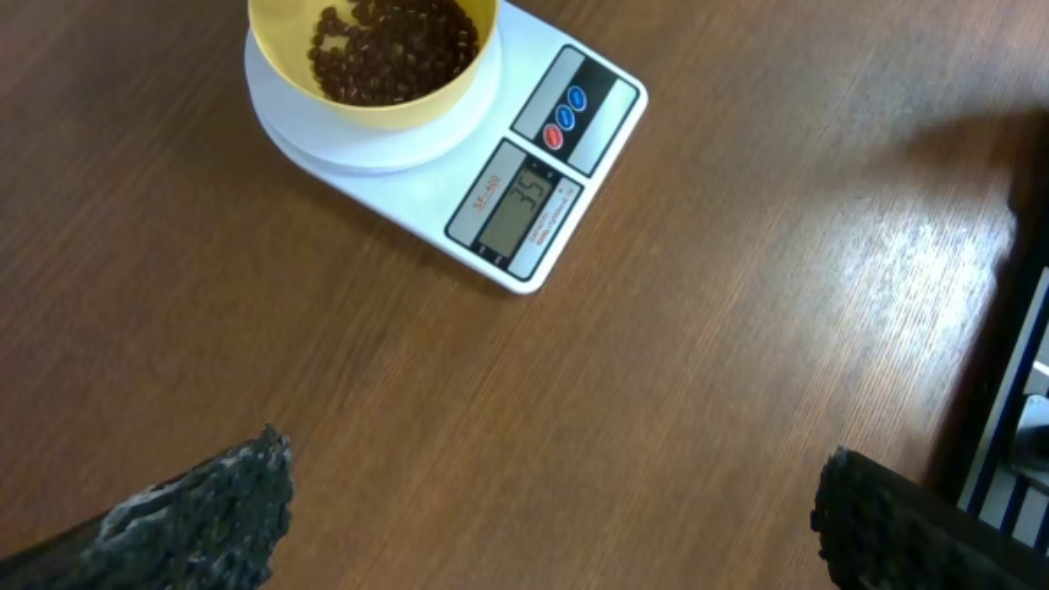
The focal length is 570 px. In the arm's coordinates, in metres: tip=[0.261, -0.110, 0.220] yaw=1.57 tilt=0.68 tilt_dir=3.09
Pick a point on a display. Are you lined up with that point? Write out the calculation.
Display: at (529, 192)
Spot straight below the gripper: (545, 427)
Gap right in the picture ≈ -0.011 m
Gap up in the picture ≈ 0.132 m
Picture right, in the arm's axes = (cos(yaw), sin(yaw)) = (cos(1.57), sin(1.57)) = (0.001, 1.000)
Picture up, in the arm's axes = (-sin(yaw), cos(yaw)) = (-1.000, 0.001)
Move = gap right × picture right + gap up × picture up = -0.011 × (0.001, 1.000) + 0.132 × (-1.000, 0.001) = (-0.132, -0.011) m
Goal = tip + move = (0.261, -0.110) + (-0.132, -0.011) = (0.129, -0.121) m
Length of the move = √((-0.132)² + (-0.011)²) = 0.132 m
Lined up (within 0.02 m)? 0.132 ≥ 0.02, so no
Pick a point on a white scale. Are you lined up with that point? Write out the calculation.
White scale: at (510, 160)
Spot straight below the gripper: (545, 427)
Gap right in the picture ≈ -0.022 m
Gap up in the picture ≈ 0.150 m
Picture right, in the arm's axes = (cos(yaw), sin(yaw)) = (cos(1.57), sin(1.57)) = (0.001, 1.000)
Picture up, in the arm's axes = (-sin(yaw), cos(yaw)) = (-1.000, 0.001)
Move = gap right × picture right + gap up × picture up = -0.022 × (0.001, 1.000) + 0.150 × (-1.000, 0.001) = (-0.150, -0.022) m
Goal = tip + move = (0.261, -0.110) + (-0.150, -0.022) = (0.111, -0.132) m
Length of the move = √((-0.150)² + (-0.022)²) = 0.152 m
Lined up (within 0.02 m)? 0.152 ≥ 0.02, so no
